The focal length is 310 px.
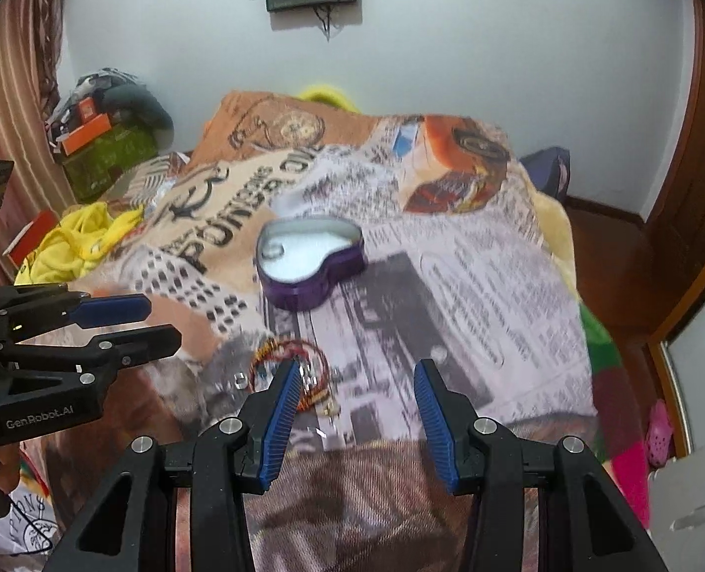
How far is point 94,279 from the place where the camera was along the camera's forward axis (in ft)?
0.74

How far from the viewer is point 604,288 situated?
1.05 meters

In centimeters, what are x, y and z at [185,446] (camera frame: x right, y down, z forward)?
(-4.8, 4.5, 6.9)

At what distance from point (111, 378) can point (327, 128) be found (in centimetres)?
64.2

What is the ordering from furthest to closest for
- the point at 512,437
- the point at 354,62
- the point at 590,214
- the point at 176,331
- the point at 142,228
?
the point at 590,214, the point at 354,62, the point at 142,228, the point at 176,331, the point at 512,437

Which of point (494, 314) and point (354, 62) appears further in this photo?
point (354, 62)

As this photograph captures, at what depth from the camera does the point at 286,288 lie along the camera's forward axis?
0.771 feet

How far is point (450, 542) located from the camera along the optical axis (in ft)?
0.38

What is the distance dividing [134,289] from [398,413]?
0.25 metres

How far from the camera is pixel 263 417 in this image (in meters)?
0.08

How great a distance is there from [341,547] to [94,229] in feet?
2.48

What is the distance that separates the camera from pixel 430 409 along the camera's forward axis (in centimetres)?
9.6

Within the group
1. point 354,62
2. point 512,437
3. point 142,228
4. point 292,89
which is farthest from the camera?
point 292,89

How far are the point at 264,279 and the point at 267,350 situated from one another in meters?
0.06

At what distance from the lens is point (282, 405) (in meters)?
0.09

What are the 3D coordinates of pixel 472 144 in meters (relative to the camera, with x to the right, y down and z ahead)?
(0.272, -0.324, 0.608)

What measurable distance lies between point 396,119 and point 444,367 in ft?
2.61

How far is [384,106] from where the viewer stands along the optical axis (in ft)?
4.14

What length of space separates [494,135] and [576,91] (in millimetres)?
1012

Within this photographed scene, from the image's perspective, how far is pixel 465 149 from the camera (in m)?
0.59

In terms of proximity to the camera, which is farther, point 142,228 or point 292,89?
point 292,89

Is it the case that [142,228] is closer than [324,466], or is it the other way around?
[324,466]

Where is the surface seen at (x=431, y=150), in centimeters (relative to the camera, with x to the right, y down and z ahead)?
(16.5, -28.7, 58.7)
